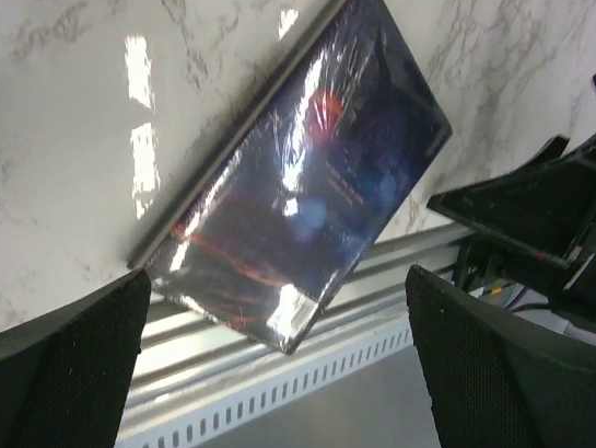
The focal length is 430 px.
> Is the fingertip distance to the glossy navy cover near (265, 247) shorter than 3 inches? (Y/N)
N
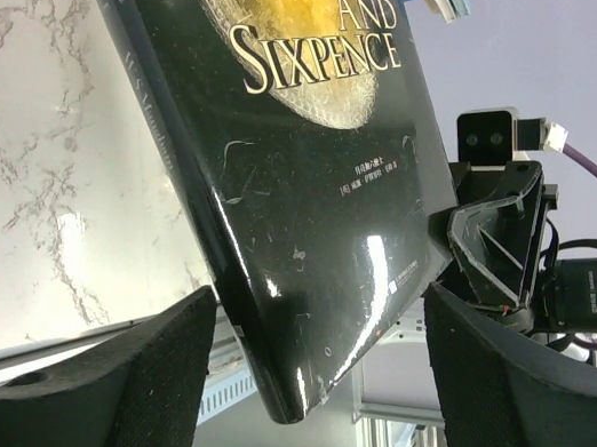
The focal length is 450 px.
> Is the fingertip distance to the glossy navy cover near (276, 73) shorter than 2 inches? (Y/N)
N
